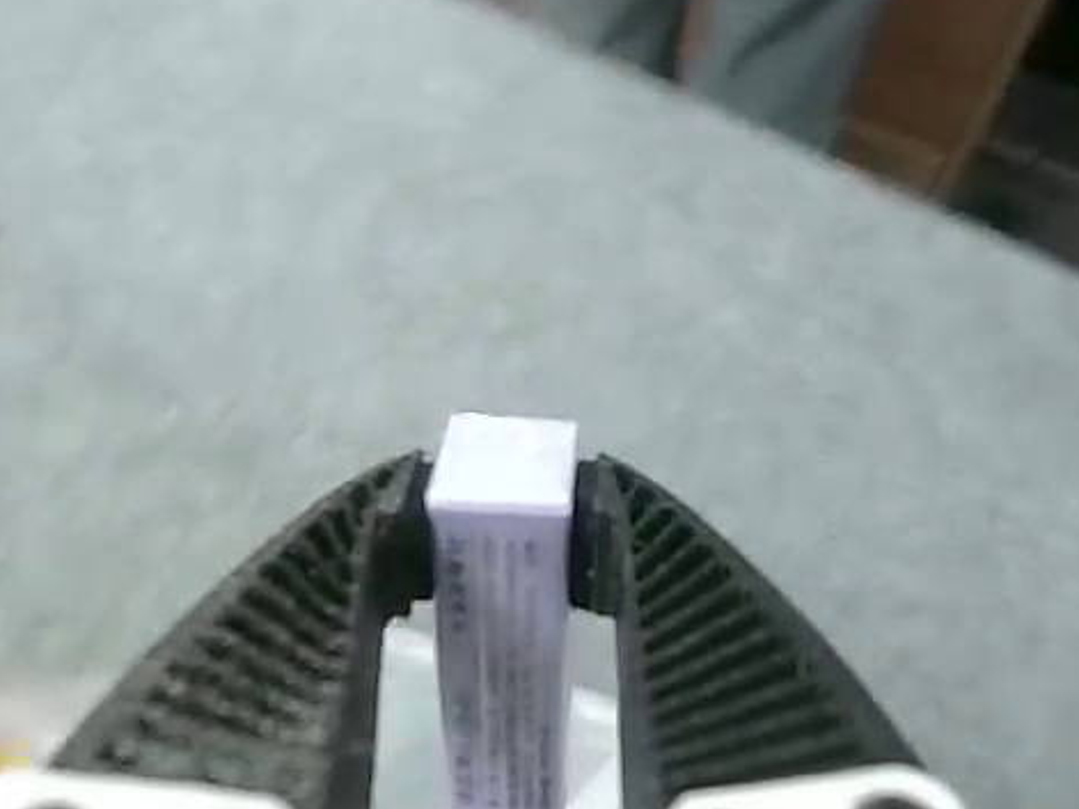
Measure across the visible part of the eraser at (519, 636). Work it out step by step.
Physical size ~ 1.7 cm
Edges: (436, 633), (566, 638)
Size in the image = sqrt((566 - 436)**2 + (638 - 633)**2) = 130 px
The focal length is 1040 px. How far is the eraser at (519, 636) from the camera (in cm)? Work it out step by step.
Depth = focal length * physical size / size in the image = 1040 * 1.7 / 130 = 13.6 cm
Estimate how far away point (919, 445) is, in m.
0.41
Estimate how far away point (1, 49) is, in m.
0.52
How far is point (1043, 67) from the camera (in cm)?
143.1
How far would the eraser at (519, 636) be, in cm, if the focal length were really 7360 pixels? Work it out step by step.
Depth = focal length * physical size / size in the image = 7360 * 1.7 / 130 = 96.2 cm
